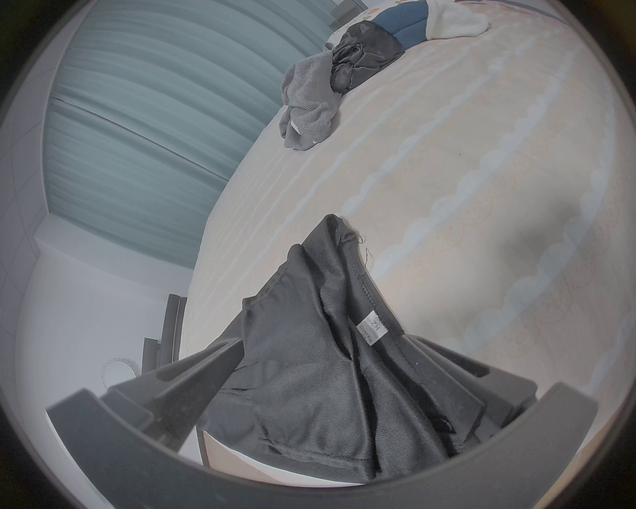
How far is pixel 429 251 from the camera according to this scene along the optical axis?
106mm

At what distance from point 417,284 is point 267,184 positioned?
0.392 m

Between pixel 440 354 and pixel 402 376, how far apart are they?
0.041 m

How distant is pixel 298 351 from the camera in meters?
0.144

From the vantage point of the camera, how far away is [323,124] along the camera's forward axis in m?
0.241

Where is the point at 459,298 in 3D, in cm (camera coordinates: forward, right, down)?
(8.3, 8.5, 2.6)

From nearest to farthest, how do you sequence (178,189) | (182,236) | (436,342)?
(436,342), (178,189), (182,236)

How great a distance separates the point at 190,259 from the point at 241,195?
6.909 feet

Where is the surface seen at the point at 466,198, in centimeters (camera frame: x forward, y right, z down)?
(9.4, 10.4, -3.9)

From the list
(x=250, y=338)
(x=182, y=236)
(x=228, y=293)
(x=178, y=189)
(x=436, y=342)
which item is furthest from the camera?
(x=182, y=236)

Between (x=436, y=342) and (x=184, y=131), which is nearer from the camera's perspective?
(x=436, y=342)

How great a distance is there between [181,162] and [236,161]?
0.509 metres

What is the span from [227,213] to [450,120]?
0.755 m

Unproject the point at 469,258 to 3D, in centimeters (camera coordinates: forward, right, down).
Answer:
(8.5, 9.4, 0.2)

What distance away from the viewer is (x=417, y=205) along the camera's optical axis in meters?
0.121

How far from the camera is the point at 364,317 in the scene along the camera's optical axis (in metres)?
0.124

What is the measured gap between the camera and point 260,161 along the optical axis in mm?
560

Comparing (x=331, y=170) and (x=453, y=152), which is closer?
(x=453, y=152)

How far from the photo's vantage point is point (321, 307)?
0.141 meters

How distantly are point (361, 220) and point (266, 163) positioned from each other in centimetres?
45.3

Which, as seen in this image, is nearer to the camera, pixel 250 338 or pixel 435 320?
pixel 435 320

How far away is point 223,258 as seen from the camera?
1.505 feet

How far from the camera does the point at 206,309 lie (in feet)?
1.509
